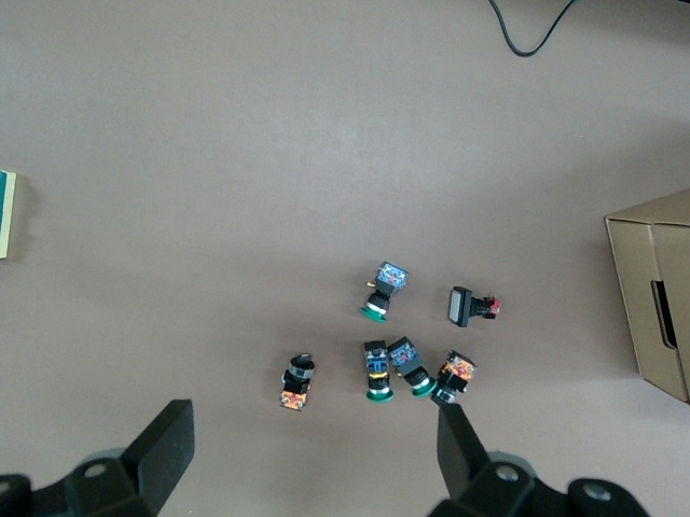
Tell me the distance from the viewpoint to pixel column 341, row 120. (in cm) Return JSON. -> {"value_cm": 55.5}
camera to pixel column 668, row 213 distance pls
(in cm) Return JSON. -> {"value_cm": 48.8}
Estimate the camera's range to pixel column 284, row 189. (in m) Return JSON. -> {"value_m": 0.568}
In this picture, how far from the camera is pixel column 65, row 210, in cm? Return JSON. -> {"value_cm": 57.1}
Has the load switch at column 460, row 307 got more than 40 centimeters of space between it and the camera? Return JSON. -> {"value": true}
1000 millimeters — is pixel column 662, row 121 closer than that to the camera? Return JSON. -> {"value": true}
